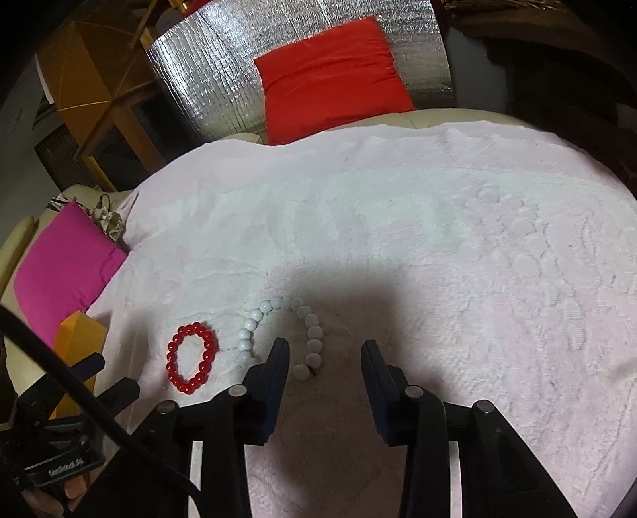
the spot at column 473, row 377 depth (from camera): 10.9cm
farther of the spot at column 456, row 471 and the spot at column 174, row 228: The spot at column 174, row 228
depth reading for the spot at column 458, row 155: 22.3cm
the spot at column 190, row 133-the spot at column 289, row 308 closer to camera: The spot at column 289, row 308
